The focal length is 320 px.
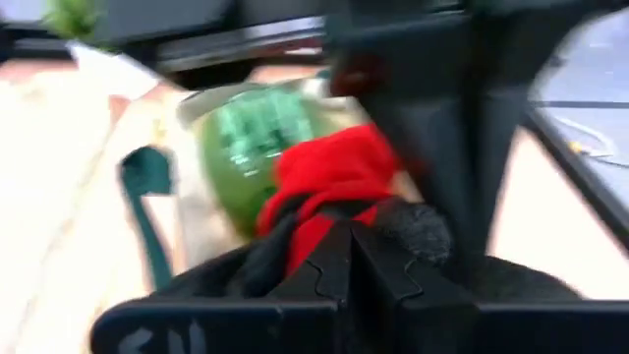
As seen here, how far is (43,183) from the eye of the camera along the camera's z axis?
31.4 centimetres

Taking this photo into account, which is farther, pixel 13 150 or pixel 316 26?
pixel 13 150

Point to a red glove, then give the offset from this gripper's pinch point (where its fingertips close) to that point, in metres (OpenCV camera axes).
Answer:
(329, 177), offset (-0.006, -0.019, 0.007)

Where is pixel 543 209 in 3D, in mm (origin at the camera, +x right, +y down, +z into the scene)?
(247, 34, 346)

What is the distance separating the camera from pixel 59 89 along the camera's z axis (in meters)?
0.408

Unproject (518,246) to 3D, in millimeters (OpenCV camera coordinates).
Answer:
(199, 67, 312)

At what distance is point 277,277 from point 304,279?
36 mm

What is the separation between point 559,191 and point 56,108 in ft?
1.996

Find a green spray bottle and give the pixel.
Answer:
(250, 147)

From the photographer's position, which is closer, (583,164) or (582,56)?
(583,164)

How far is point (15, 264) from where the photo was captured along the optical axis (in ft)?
0.853

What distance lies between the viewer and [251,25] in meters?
0.094

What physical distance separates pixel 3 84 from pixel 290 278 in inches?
21.30

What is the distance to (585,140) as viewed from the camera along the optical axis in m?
1.822

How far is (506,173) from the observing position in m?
0.098

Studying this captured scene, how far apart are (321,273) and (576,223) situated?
38.6 centimetres

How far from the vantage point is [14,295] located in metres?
0.245

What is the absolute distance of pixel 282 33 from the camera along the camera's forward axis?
0.095 m

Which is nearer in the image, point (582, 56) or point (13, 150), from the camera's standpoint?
point (13, 150)
